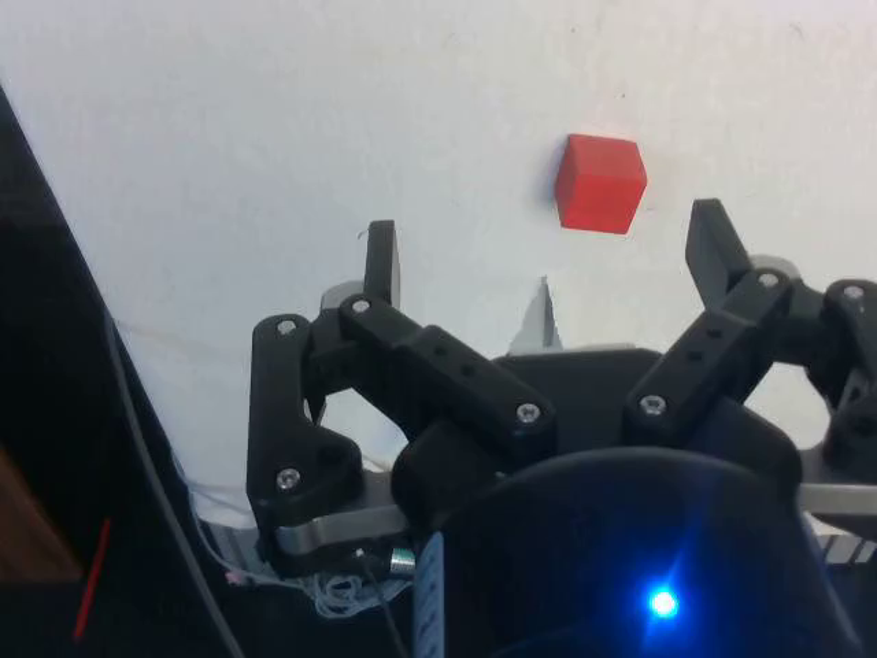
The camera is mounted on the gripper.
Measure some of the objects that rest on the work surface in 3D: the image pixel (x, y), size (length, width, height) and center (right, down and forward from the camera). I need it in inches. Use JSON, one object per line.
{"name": "red cube", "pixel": [600, 183], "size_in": [2.1, 1.9, 2.0], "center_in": [4.4, -4.2, 23.6]}

